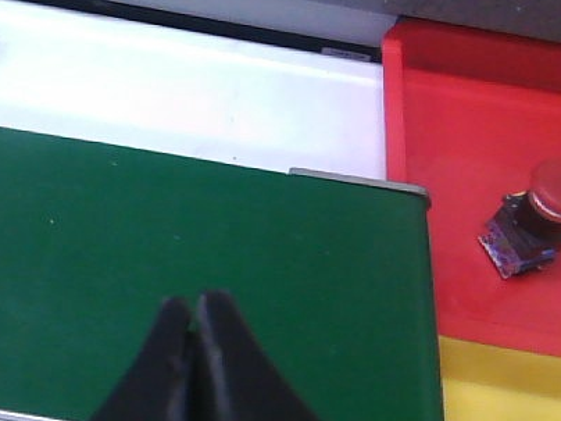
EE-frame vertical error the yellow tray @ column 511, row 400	0.185 m down
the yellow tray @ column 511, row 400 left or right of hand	Right
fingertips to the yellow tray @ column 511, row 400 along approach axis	0.213 m
